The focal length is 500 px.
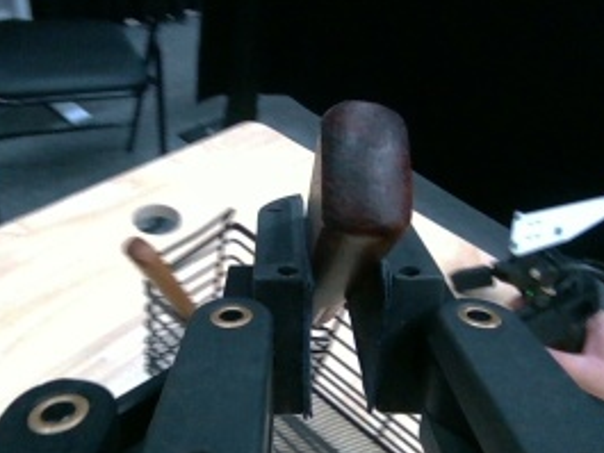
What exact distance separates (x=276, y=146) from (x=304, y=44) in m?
0.928

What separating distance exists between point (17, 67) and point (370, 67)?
878 millimetres

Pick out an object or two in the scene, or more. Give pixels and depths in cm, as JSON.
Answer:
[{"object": "wooden handle", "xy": [356, 174], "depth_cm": 7.0}]

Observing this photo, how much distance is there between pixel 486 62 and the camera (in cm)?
116.3

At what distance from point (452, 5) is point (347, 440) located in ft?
3.562

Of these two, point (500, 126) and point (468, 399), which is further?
point (500, 126)

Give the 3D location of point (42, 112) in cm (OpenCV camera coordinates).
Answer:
(-87.6, -38.4, 161.1)

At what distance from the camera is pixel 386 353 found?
82 millimetres

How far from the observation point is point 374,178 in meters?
0.070

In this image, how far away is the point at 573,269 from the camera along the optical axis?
0.396 meters

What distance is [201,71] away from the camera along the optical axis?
1581 millimetres

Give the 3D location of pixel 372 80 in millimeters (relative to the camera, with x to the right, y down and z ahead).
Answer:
(196, -408, 1386)

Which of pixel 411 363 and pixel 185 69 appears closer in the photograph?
pixel 411 363

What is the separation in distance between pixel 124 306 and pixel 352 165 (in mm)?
396

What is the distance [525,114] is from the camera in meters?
1.156

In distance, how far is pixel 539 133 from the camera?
1.155 meters

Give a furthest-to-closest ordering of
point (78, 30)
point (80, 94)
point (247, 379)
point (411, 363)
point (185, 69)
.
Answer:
1. point (185, 69)
2. point (78, 30)
3. point (80, 94)
4. point (411, 363)
5. point (247, 379)

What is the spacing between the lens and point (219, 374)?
6.1cm
